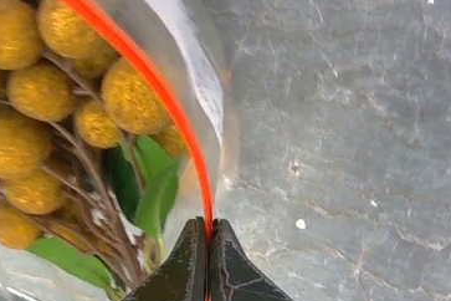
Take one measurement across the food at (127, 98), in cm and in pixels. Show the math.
True size: about 2.6 cm
Edges: (107, 73), (155, 133)
Size in the image = sqrt((155 - 107)^2 + (133 - 73)^2) = 77 px
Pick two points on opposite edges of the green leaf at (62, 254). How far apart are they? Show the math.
True size: about 3.7 cm
Edges: (35, 241), (109, 278)
Size in the image = sqrt((109 - 35)^2 + (278 - 241)^2) = 83 px
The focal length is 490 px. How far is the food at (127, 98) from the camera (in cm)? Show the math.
Distance = focal length * true size / size in the image = 490 * 2.6 / 77 = 16.5 cm
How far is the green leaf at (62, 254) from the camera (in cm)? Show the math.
Distance = focal length * true size / size in the image = 490 * 3.7 / 83 = 21.8 cm
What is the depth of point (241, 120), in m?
0.348
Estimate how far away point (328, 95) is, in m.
0.342
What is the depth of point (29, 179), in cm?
18.8
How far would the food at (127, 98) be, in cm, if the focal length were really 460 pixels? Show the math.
Distance = focal length * true size / size in the image = 460 * 2.6 / 77 = 15.5 cm
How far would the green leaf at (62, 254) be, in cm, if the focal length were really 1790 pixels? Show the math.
Distance = focal length * true size / size in the image = 1790 * 3.7 / 83 = 79.8 cm
